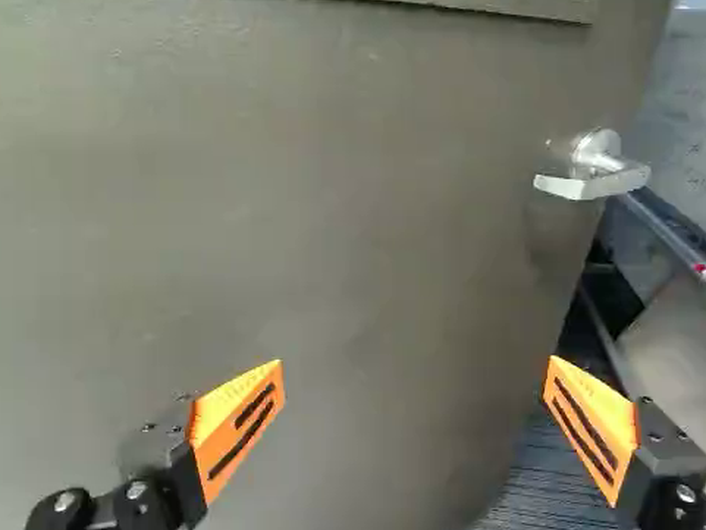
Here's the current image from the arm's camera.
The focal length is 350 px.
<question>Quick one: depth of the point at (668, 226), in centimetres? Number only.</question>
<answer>96.0</answer>
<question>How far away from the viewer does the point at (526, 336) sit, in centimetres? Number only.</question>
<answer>59.1</answer>
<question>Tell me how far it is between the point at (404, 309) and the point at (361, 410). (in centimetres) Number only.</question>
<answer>17.0</answer>
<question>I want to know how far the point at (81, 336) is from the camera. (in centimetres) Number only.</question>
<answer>30.5</answer>
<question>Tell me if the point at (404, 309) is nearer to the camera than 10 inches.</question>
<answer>no</answer>
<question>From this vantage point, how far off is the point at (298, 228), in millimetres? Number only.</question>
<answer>336</answer>
